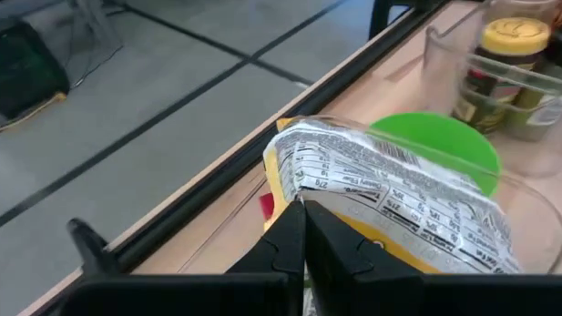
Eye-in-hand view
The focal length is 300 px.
Quick one: depth of the surface at column 495, row 19, in m?
0.31
Is the surface at column 291, row 51 nearer to the point the photo was taken from than the surface at column 398, row 121? Reply YES or NO.
NO.
Tell me the distance from the viewpoint to the surface at column 159, row 127. (in m)
1.82
The surface at column 69, row 35 vs the surface at column 395, row 48: how much deeper into the scene is the first, in m?
2.09
Any idea how far the surface at column 162, row 95 is from the surface at column 291, row 51, in m?
0.99
In this picture, how far from the camera is the surface at column 162, row 95, in m?
2.05
